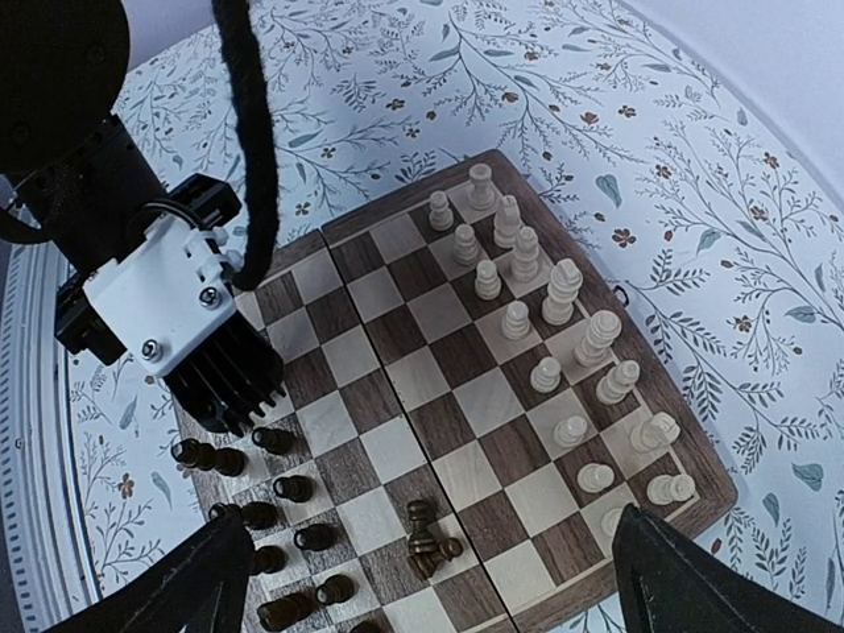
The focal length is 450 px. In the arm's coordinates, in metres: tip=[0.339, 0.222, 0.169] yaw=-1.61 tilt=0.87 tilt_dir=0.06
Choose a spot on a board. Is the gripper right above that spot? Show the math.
Board: pixel (470, 416)
Spot straight below the gripper: (460, 521)
Gap right in the image ≈ 0.007 m
Gap up in the image ≈ 0.057 m
Image right, in the arm's axes = (cos(yaw), sin(yaw)) = (cos(-1.61), sin(-1.61)) = (-0.039, -0.999)
Image up, in the arm's axes = (-sin(yaw), cos(yaw)) = (0.999, -0.039)
Move = gap right × image right + gap up × image up = 0.007 × (-0.039, -0.999) + 0.057 × (0.999, -0.039) = (0.057, -0.009) m
New position = tip + move = (0.339, 0.222) + (0.057, -0.009) = (0.396, 0.213) m
Distance to move = √(0.057² + (-0.009)²) = 0.058 m
Lined up (within 0.02 m)? 0.058 ≥ 0.02, so no
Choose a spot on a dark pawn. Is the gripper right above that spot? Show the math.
Dark pawn: pixel (294, 488)
Spot straight below the gripper: (460, 521)
Gap right in the image ≈ -0.084 m
Gap up in the image ≈ 0.017 m
Image right, in the arm's axes = (cos(yaw), sin(yaw)) = (cos(-1.61), sin(-1.61)) = (-0.039, -0.999)
Image up, in the arm's axes = (-sin(yaw), cos(yaw)) = (0.999, -0.039)
Move = gap right × image right + gap up × image up = -0.084 × (-0.039, -0.999) + 0.017 × (0.999, -0.039) = (0.020, 0.083) m
New position = tip + move = (0.339, 0.222) + (0.020, 0.083) = (0.359, 0.305) m
Distance to move = √(0.020² + 0.083²) = 0.085 m
Lined up (within 0.02 m)? 0.085 ≥ 0.02, so no
